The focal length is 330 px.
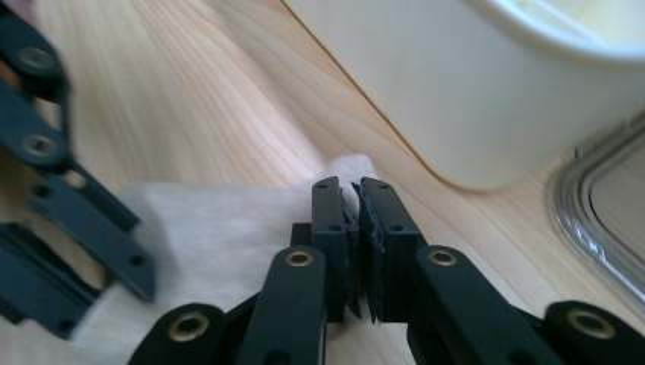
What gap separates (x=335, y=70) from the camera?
0.180 metres

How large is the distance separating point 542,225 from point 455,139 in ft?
0.186

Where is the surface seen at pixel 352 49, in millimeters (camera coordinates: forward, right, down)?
(156, 14, -63)

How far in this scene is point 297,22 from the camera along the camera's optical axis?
20.1 centimetres

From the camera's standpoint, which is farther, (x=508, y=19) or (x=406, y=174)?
(x=406, y=174)

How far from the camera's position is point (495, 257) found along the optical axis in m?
0.129

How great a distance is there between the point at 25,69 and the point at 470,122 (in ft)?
0.427

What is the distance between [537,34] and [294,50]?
0.440 ft

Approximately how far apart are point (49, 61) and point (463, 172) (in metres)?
0.139

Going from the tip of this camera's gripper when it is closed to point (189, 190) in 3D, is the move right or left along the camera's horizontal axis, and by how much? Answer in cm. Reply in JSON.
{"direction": "left", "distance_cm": 5.8}

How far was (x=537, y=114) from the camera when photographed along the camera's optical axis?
0.312 feet

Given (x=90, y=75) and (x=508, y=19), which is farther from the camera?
(x=90, y=75)

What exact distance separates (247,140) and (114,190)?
0.057 m

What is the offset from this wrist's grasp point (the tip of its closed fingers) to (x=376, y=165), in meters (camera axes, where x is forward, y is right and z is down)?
(0.037, 0.016, -0.014)

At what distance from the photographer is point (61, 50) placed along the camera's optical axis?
17.7 cm

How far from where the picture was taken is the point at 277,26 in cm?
19.8

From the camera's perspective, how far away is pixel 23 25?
0.287 feet

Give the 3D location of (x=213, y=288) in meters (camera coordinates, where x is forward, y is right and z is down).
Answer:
(0.090, -0.029, 0.029)

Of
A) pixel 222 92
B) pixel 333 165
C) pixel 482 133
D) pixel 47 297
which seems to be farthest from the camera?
pixel 222 92

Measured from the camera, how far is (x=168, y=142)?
150 millimetres

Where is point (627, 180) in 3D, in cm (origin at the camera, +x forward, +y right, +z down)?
(14.9, 13.9, -0.1)

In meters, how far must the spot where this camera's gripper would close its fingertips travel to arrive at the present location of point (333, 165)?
0.031

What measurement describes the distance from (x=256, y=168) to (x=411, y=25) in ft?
0.271

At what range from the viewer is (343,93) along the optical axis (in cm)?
17.1

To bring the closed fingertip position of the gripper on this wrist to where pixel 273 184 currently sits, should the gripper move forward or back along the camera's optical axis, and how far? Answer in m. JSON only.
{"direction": "forward", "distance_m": 0.028}

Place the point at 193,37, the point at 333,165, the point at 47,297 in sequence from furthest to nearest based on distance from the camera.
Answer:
the point at 193,37 > the point at 333,165 > the point at 47,297

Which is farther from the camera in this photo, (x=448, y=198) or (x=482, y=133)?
(x=448, y=198)
